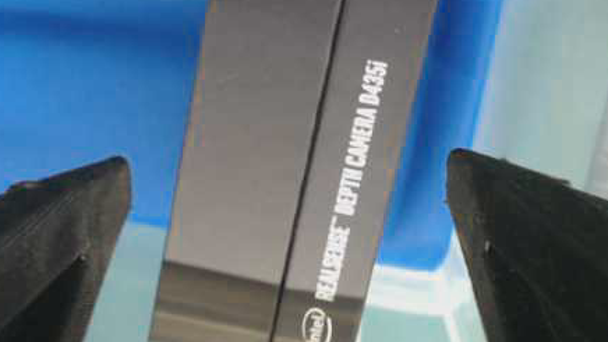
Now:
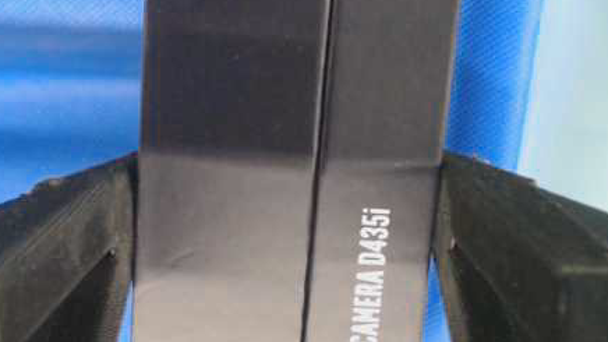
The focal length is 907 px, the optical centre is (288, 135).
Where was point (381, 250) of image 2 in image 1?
[379, 70]
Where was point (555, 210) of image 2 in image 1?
on the gripper
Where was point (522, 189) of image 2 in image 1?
on the gripper
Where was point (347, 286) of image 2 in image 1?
[352, 98]
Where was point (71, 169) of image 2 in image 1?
[116, 49]
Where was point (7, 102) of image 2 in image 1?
out of view
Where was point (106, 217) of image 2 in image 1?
on the gripper
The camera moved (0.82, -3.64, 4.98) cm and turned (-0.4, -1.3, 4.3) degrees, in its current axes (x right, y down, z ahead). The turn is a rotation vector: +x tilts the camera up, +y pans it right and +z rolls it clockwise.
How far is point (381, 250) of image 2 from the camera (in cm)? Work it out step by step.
In image 1: (379, 70)
Lens distortion: small
Corrected for the turn = (379, 70) rotated by (0.4, 1.3, -4.3) degrees = (394, 56)
Shift in y = 56 - 250 = -194 px
Pixels from centre = 56 - 135 = -79 px
Depth = (focal length * move down - pixels from centre * move ahead) / shift = (907 * (-3.64) - (-79) * 4.98) / (-194) = (-3301.48 - (-393.42)) / (-194) = -2908.06 / (-194) = 15.0 cm
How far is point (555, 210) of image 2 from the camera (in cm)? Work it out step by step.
In image 1: it moves with the camera, so can't triangulate
Depth by eye ~ 11.7 cm
